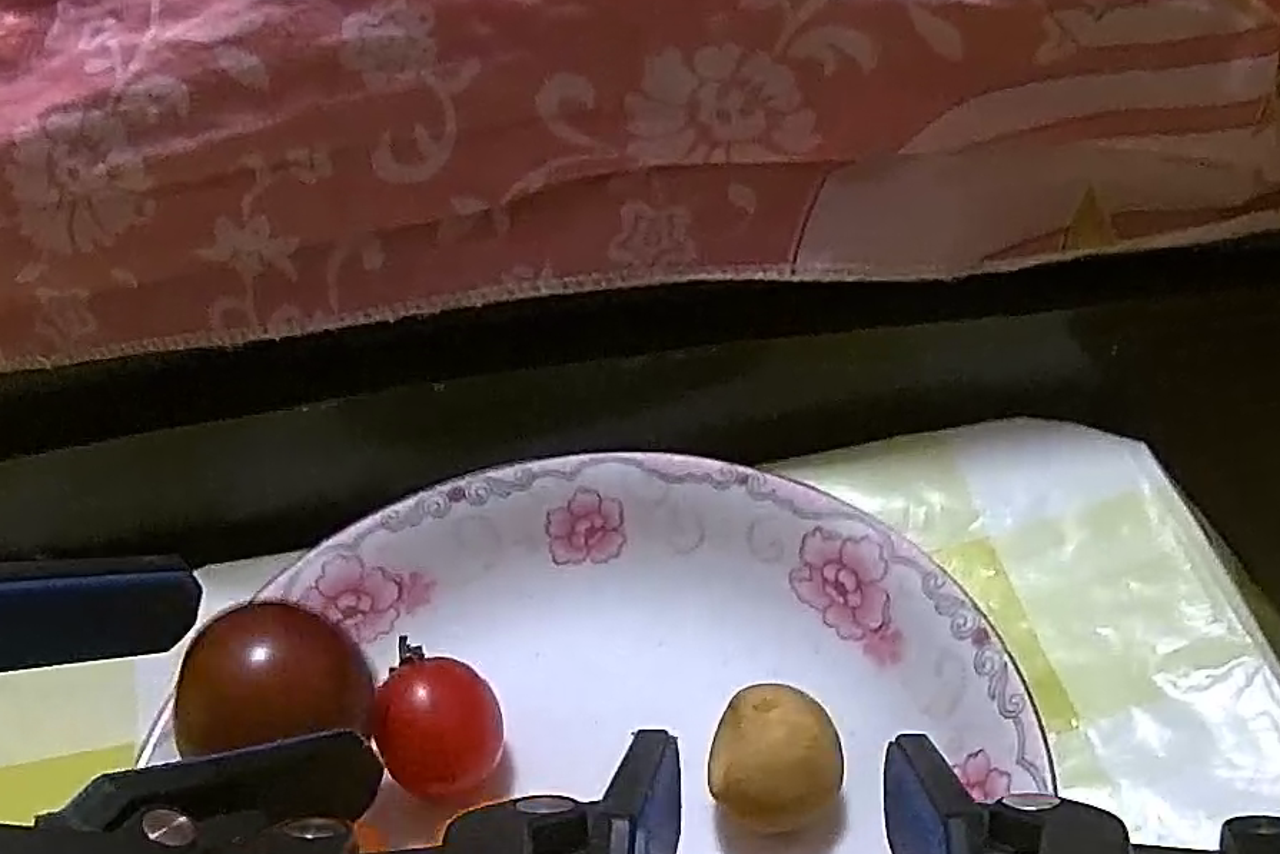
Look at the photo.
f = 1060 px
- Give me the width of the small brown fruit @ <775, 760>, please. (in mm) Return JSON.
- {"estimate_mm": 25}
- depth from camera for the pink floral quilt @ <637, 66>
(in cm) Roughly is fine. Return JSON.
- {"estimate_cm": 22}
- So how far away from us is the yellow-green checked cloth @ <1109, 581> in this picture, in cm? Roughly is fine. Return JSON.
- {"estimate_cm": 24}
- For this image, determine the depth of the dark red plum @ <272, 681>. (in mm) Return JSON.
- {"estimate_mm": 181}
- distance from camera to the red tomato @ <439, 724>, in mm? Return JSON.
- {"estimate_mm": 199}
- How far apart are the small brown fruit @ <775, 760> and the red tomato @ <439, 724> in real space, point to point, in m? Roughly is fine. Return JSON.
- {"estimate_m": 0.07}
